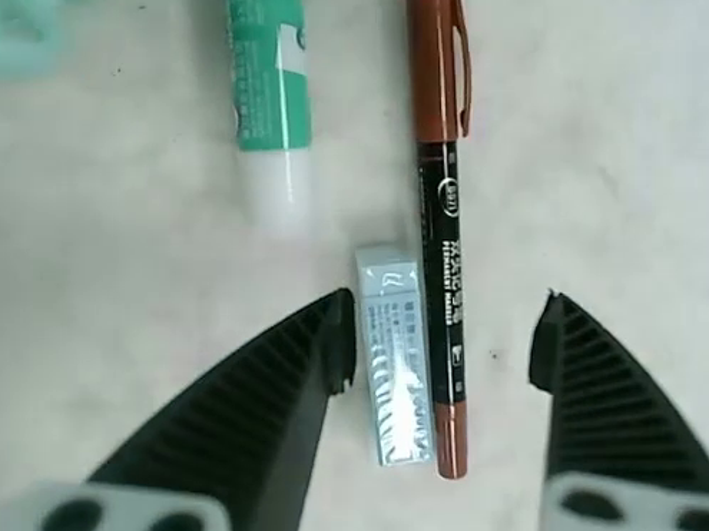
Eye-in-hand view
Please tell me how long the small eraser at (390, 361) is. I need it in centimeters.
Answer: 6.1 centimeters
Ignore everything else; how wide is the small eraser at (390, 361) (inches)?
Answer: 0.6 inches
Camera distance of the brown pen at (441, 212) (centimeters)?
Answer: 17.8 centimeters
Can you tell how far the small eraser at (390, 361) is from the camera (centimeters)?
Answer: 17.7 centimeters
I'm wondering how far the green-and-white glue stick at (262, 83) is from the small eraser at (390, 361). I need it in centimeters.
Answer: 8.1 centimeters
